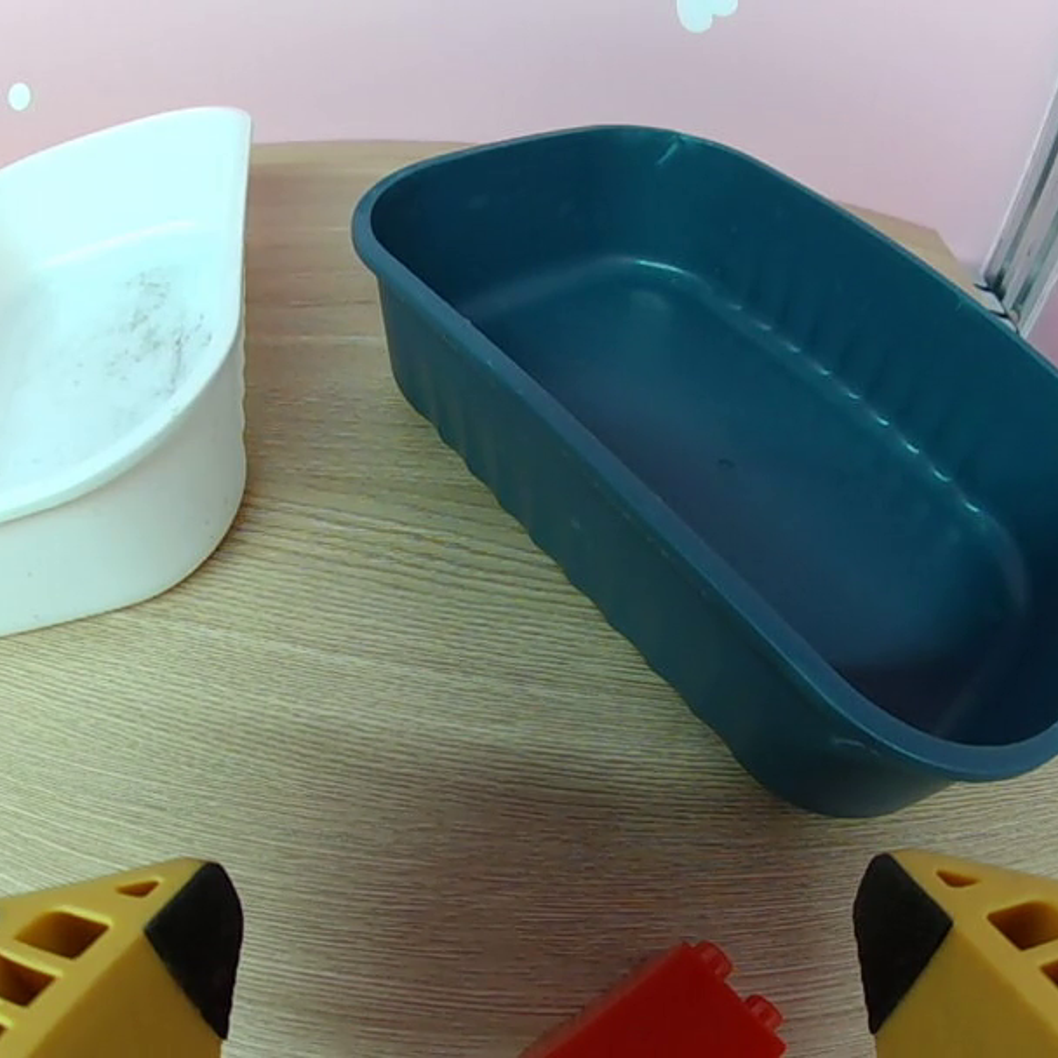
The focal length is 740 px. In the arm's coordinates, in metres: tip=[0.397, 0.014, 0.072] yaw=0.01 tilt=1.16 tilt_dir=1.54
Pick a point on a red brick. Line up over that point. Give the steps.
Red brick: pixel (655, 1010)
Where the gripper would land: (519, 963)
Error right in the image ~ 0.022 m
Error up in the image ~ -0.014 m
Image right, in the arm's axes = (cos(yaw), sin(yaw)) = (cos(0.01), sin(0.01)) = (1.000, 0.010)
Image up, in the arm's axes = (-sin(yaw), cos(yaw)) = (-0.010, 1.000)
Move = error right * image right + error up * image up = 0.022 * (1.000, 0.010) + (-0.014) * (-0.010, 1.000) = (0.022, -0.014) m
Target = tip + move = (0.397, 0.014) + (0.022, -0.014) = (0.419, 0.000) m
Length of the move = sqrt(0.022**2 + (-0.014)**2) = 0.026 m
Lined up to begin with (within 0.02 m)? 0.026 >= 0.02, so no
